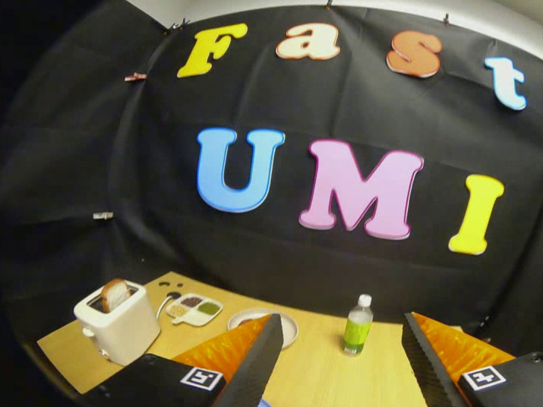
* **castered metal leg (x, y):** not in the image
* **the white plate at (288, 326) camera distance (cm):** 64.3
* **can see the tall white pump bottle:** no
* **wooden table position in the image:** (327, 392)
* **direct distance the point at (451, 59)–the divided white condiment dish at (197, 309) (cm):** 130.8
* **range to the green label (cm):** 49.0
